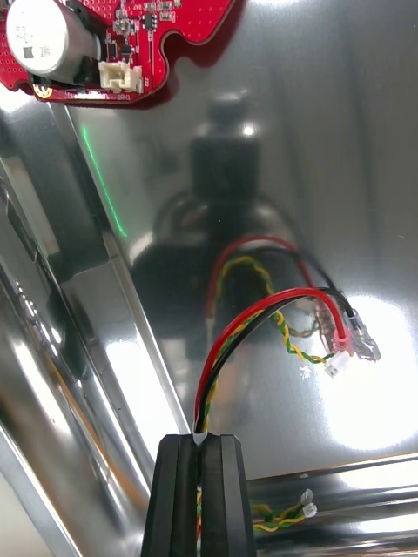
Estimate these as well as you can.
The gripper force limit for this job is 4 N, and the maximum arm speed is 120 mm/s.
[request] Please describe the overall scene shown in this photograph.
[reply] A dark two-fingered gripper reaches in from the bottom edge and holds a bundle of coloured wires above a shiny metallic surface. A printed circuit board with mounted components is partly visible at the upper left. The wires and the surroundings are mirrored in the reflective surface.
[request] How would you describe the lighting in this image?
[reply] Bright light produces strong glare and overexposed white patches on the shiny surface.
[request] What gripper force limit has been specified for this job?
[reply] 4 N
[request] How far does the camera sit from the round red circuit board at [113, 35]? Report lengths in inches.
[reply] ~3.3 in
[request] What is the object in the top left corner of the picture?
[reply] A red circuit board
